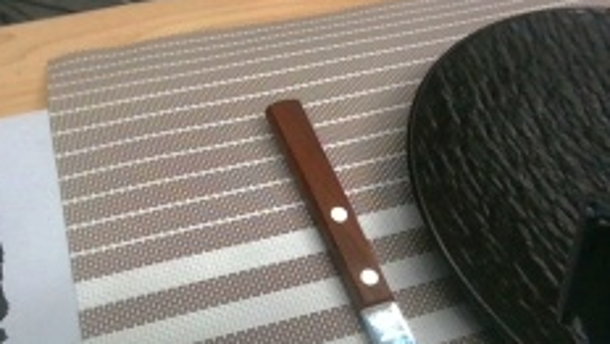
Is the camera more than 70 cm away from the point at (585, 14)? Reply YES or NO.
NO
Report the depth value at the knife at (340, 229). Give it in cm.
Around 21.3 cm.
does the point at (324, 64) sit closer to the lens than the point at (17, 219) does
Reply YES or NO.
NO
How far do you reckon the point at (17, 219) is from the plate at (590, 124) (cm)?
Roughly 24.0 cm.
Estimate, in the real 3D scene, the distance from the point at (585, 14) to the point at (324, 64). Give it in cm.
I'd say 12.1 cm.
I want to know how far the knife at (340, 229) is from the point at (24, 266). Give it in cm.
Roughly 11.8 cm in a straight line.
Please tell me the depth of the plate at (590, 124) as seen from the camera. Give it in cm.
It's 25.9 cm away.
